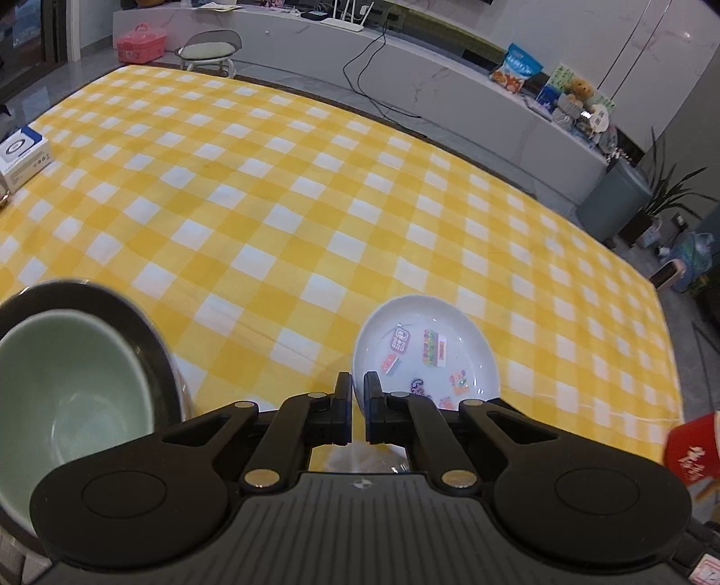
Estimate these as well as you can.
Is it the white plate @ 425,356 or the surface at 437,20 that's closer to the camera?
white plate @ 425,356
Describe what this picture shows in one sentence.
A black two-fingered gripper reaches over a table with a yellow and white checked cloth, toward a white plate holding a few small colourful items, with a green bowl inside a dark one at the left.
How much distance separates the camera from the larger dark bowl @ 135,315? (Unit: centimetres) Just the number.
11.9
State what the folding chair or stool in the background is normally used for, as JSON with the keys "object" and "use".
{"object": "chair or stool", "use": "sitting on"}
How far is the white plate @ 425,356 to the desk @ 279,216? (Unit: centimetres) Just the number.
18.5
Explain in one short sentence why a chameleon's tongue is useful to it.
A chameleon shoots out its long, sticky tongue to catch insects.
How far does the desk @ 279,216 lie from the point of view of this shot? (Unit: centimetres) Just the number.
29.1
